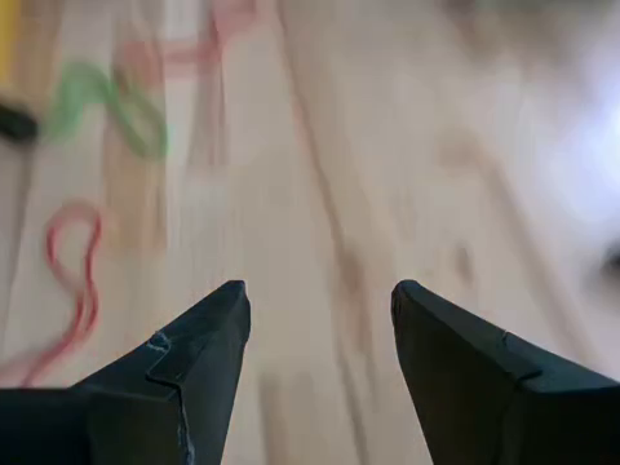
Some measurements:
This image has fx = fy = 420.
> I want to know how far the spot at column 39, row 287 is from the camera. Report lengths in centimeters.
22.7 cm.
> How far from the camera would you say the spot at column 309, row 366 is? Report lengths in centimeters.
21.7 cm.
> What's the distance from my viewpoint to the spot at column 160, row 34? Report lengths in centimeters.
33.8 cm.
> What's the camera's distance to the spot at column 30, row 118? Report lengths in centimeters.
26.9 cm.
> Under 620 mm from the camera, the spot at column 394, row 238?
Yes.
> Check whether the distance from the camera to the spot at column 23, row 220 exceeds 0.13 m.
Yes.
